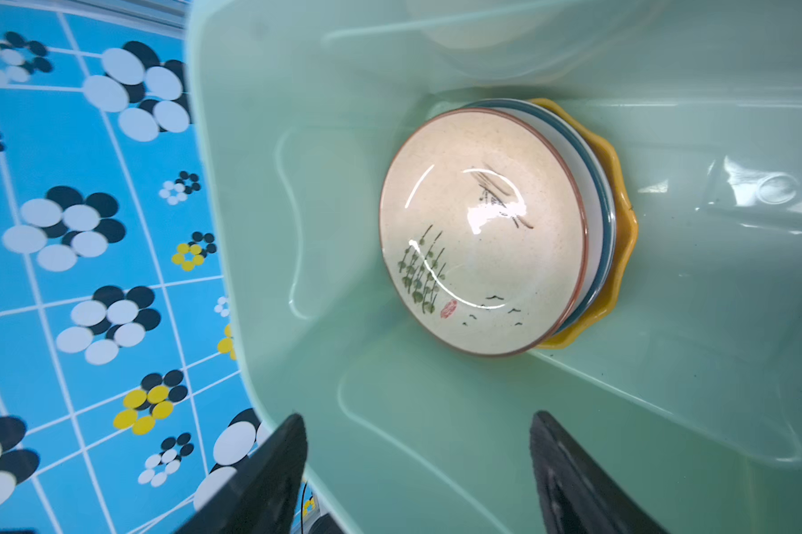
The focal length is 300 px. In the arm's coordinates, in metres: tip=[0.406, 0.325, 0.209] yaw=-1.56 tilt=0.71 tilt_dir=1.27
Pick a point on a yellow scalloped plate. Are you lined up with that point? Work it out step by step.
Yellow scalloped plate: at (602, 307)
Spot straight below the gripper: (548, 293)
Gap right in the image ≈ 0.031 m
Gap up in the image ≈ -0.008 m
Image right, in the arm's axes = (cos(yaw), sin(yaw)) = (cos(-1.56), sin(-1.56)) = (0.011, -1.000)
Image up, in the arm's axes = (-sin(yaw), cos(yaw)) = (1.000, 0.011)
Move = gap right × image right + gap up × image up = 0.031 × (0.011, -1.000) + (-0.008) × (1.000, 0.011) = (-0.008, -0.031) m
New position = tip + move = (0.406, 0.325) + (-0.008, -0.031) = (0.398, 0.294) m
Distance to move = √((-0.008)² + (-0.031)²) = 0.032 m
Lined up (within 0.02 m)? 0.032 ≥ 0.02, so no
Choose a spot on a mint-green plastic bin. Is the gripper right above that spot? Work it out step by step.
Mint-green plastic bin: at (683, 389)
Spot straight below the gripper: (548, 293)
Gap right in the image ≈ 0.082 m
Gap up in the image ≈ -0.060 m
Image right, in the arm's axes = (cos(yaw), sin(yaw)) = (cos(-1.56), sin(-1.56)) = (0.011, -1.000)
Image up, in the arm's axes = (-sin(yaw), cos(yaw)) = (1.000, 0.011)
Move = gap right × image right + gap up × image up = 0.082 × (0.011, -1.000) + (-0.060) × (1.000, 0.011) = (-0.059, -0.083) m
New position = tip + move = (0.406, 0.325) + (-0.059, -0.083) = (0.347, 0.242) m
Distance to move = √((-0.059)² + (-0.083)²) = 0.102 m
Lined up (within 0.02 m)? 0.102 ≥ 0.02, so no
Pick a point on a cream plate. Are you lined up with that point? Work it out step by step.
Cream plate: at (483, 218)
Spot straight below the gripper: (548, 293)
Gap right in the image ≈ -0.056 m
Gap up in the image ≈ 0.043 m
Image right, in the arm's axes = (cos(yaw), sin(yaw)) = (cos(-1.56), sin(-1.56)) = (0.011, -1.000)
Image up, in the arm's axes = (-sin(yaw), cos(yaw)) = (1.000, 0.011)
Move = gap right × image right + gap up × image up = -0.056 × (0.011, -1.000) + 0.043 × (1.000, 0.011) = (0.042, 0.056) m
New position = tip + move = (0.406, 0.325) + (0.042, 0.056) = (0.448, 0.381) m
Distance to move = √(0.042² + 0.056²) = 0.070 m
Lined up (within 0.02 m)? 0.070 ≥ 0.02, so no
